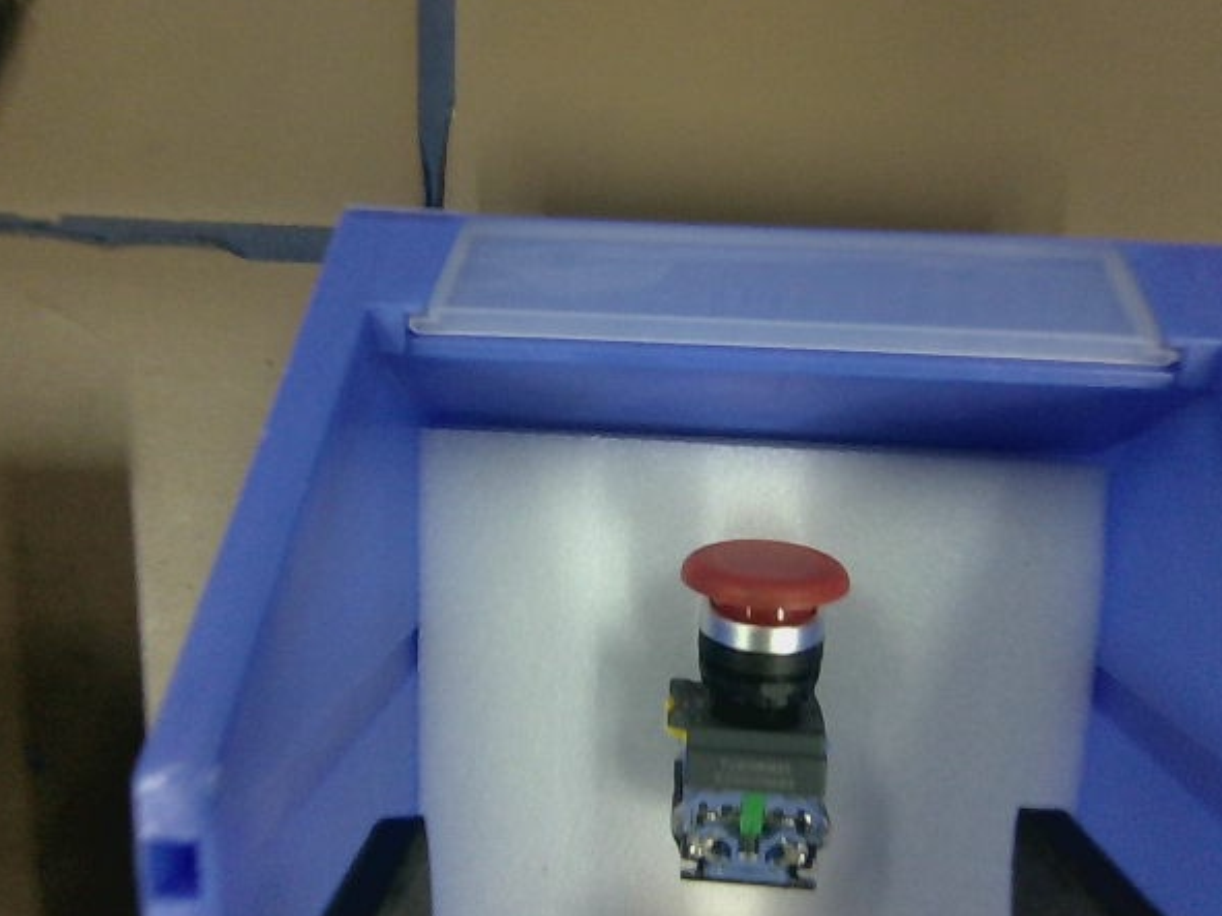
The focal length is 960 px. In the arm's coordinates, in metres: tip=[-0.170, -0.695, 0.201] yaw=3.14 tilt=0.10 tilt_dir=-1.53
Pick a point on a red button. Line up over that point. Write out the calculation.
Red button: pixel (761, 699)
Where the gripper would land: (701, 750)
Error right in the image ~ 0.014 m
Error up in the image ~ 0.011 m
Image right, in the arm's axes = (cos(yaw), sin(yaw)) = (cos(3.14), sin(3.14)) = (-1.000, 0.002)
Image up, in the arm's axes = (-sin(yaw), cos(yaw)) = (-0.002, -1.000)
Move = error right * image right + error up * image up = 0.014 * (-1.000, 0.002) + 0.011 * (-0.002, -1.000) = (-0.014, -0.011) m
Target = tip + move = (-0.170, -0.695) + (-0.014, -0.011) = (-0.184, -0.706) m
Distance to move = sqrt((-0.014)**2 + (-0.011)**2) = 0.018 m
Already lined up (within 0.02 m)? 0.018 < 0.02, so yes
